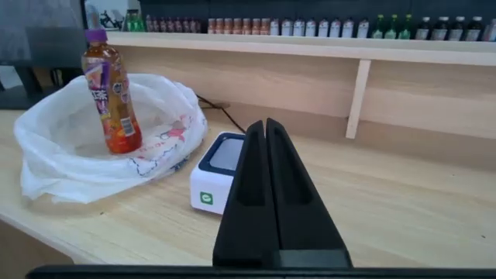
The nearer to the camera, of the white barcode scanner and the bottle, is the white barcode scanner.
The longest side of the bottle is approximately 23 cm.
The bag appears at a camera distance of 40 cm.
